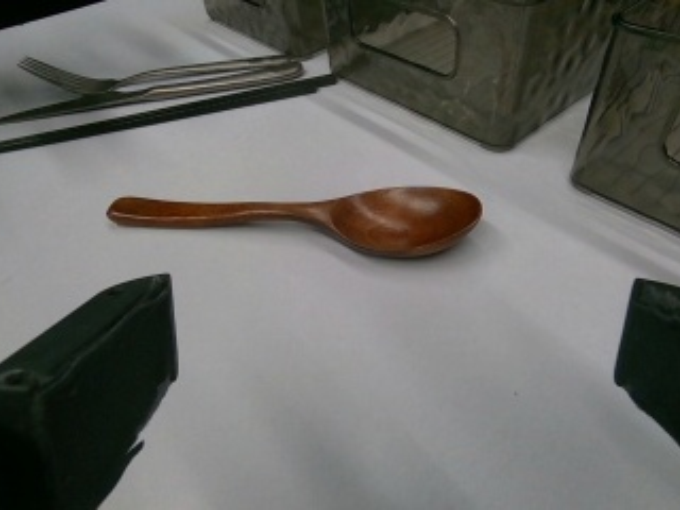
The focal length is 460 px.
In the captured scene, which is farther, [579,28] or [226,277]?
[579,28]

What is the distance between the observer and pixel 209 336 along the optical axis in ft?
0.61

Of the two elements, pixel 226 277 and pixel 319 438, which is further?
pixel 226 277

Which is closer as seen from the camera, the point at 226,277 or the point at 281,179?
the point at 226,277

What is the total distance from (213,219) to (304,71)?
0.532ft

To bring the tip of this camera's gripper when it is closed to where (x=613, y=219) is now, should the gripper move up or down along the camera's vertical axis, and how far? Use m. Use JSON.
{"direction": "up", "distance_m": 0.022}

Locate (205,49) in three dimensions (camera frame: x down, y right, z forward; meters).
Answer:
(-0.169, -0.111, 0.382)

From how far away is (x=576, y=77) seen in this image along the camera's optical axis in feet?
0.83

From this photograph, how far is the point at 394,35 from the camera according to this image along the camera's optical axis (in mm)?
269

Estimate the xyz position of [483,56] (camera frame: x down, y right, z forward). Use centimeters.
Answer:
(-9.5, 6.9, 21.9)

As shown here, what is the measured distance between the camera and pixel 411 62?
0.26m

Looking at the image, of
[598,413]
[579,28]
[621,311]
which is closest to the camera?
[598,413]

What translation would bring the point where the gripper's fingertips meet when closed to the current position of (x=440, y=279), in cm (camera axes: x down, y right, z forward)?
(0.4, 3.1, 7.9)

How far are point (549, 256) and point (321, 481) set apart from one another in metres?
0.13

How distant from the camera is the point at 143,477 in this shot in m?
0.15

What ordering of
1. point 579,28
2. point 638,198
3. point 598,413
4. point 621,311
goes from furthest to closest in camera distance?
point 579,28 → point 638,198 → point 621,311 → point 598,413

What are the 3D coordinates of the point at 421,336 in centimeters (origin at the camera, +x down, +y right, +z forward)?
(3.1, 3.1, 17.3)

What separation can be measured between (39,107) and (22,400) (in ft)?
1.21

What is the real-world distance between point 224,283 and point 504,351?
119 mm

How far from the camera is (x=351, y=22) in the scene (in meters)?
0.28

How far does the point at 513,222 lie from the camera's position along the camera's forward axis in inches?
8.20

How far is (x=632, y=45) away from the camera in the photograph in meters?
0.17

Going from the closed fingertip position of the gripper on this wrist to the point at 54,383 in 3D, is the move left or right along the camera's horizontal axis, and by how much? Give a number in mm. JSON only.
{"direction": "left", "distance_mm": 44}

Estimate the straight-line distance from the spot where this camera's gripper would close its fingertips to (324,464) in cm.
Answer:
7.0

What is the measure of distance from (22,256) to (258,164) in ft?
0.42

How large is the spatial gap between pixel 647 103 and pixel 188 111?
26.3cm

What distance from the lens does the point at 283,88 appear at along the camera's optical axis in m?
0.32
